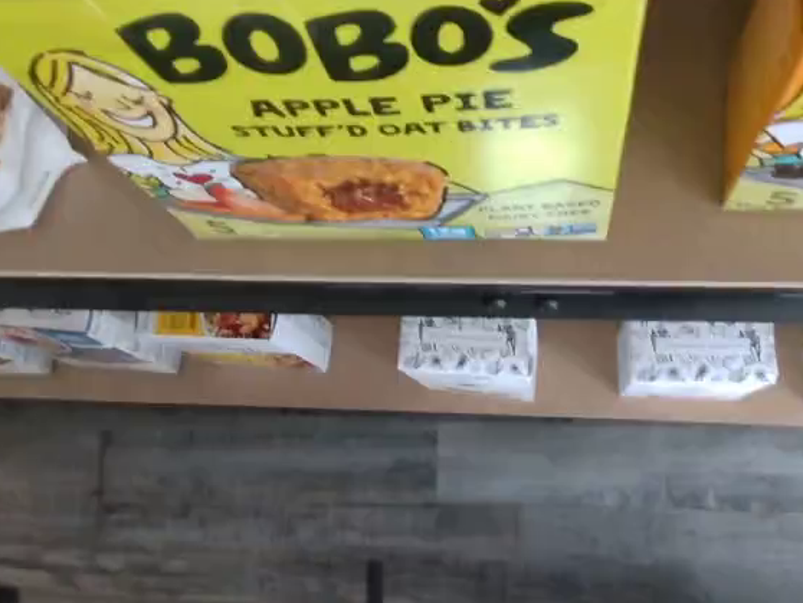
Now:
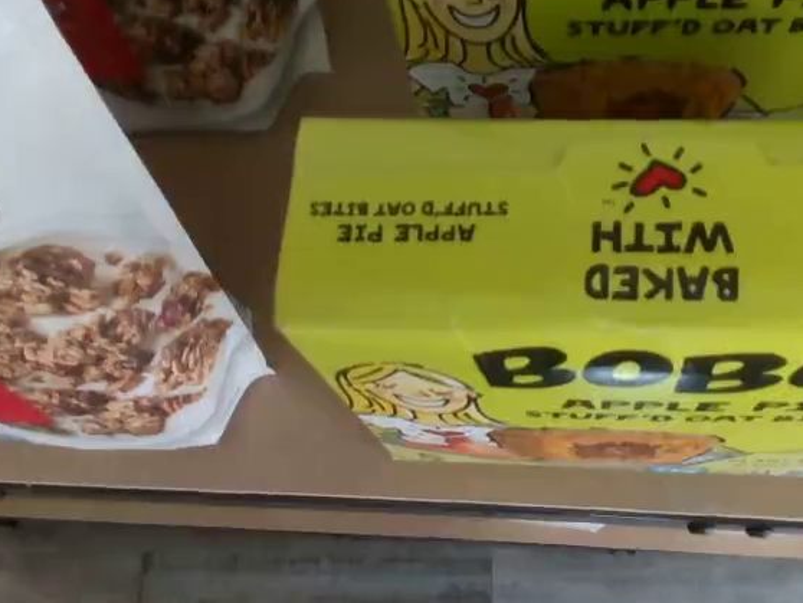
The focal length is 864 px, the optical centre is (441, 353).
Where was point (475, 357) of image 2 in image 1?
[119, 33]
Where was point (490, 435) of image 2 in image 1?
[235, 176]
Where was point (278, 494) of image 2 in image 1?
[92, 275]
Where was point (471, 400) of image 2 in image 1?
[170, 112]
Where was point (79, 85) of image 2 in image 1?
out of view
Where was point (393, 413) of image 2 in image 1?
[128, 147]
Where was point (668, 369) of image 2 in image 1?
[299, 40]
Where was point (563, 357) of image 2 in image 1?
[196, 27]
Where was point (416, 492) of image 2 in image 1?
[219, 269]
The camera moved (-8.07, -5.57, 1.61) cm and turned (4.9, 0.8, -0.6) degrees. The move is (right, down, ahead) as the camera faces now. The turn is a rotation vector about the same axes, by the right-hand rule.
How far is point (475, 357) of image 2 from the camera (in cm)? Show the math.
Match in image 1: (119, 33)
Lens distortion: small
Without the rotation = (119, 33) rotated by (-4.9, -0.8, 0.6) degrees = (117, 110)
Disparity in x = 117 - 475 = -358 px
Pixels from centre = 117 - 441 = -324 px
Depth = (focal length * move right - pixels from centre * move ahead) / disparity = (864 * (-8.07) - (-324) * 1.61) / (-358) = (-6972.48 - (-521.64)) / (-358) = -6450.84 / (-358) = 18.0 cm
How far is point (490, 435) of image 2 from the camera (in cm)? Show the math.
Match in image 1: (235, 176)
Lens distortion: small
Without the rotation = (235, 176) rotated by (-4.9, -0.8, 0.6) degrees = (227, 249)
Disparity in x = 227 - 490 = -263 px
Pixels from centre = 227 - 441 = -214 px
Depth = (focal length * move right - pixels from centre * move ahead) / disparity = (864 * (-8.07) - (-214) * 1.61) / (-263) = (-6972.48 - (-344.54)) / (-263) = -6627.94 / (-263) = 25.2 cm
